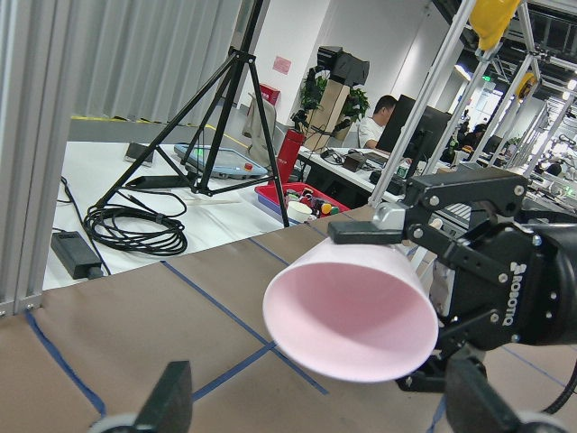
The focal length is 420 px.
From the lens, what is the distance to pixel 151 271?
0.670m

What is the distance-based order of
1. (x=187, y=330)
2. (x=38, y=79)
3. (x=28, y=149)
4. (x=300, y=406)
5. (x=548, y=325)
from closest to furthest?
(x=548, y=325), (x=38, y=79), (x=28, y=149), (x=300, y=406), (x=187, y=330)

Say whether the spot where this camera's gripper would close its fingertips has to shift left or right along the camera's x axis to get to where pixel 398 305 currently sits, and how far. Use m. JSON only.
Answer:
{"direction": "right", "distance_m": 0.050}

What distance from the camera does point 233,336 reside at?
1.982 feet

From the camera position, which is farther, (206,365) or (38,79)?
(206,365)

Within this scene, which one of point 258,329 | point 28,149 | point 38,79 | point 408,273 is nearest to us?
point 408,273

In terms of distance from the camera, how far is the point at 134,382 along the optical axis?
473 millimetres

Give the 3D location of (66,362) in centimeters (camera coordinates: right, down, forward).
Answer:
(-24.9, 15.9, 46.2)

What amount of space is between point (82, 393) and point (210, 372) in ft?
0.488

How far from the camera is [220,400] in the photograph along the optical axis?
1.626ft

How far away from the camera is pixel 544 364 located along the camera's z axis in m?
0.885

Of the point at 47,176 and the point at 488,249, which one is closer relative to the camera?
the point at 488,249

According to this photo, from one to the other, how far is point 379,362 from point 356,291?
0.042 metres

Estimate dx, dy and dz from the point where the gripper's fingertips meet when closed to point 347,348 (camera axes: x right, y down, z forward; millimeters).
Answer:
(21, 18, 83)

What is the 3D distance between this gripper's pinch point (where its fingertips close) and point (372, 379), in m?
0.080

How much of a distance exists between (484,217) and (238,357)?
1.344ft

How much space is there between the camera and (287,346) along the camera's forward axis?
23.5 centimetres

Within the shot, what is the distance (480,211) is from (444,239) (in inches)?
1.29

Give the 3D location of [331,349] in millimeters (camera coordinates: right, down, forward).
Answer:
(23, 76, 242)

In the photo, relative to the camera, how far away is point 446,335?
256 mm

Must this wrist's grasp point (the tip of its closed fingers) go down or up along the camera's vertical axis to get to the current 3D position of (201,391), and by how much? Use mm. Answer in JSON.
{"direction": "down", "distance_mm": 149}

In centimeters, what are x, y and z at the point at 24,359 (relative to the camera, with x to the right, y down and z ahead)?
(-28.4, 15.1, 44.5)

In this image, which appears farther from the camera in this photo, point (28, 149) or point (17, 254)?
point (17, 254)

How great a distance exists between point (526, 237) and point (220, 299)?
1.657ft

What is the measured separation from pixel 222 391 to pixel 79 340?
180 mm

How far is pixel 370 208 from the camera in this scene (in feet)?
4.774

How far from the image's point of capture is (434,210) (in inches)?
9.73
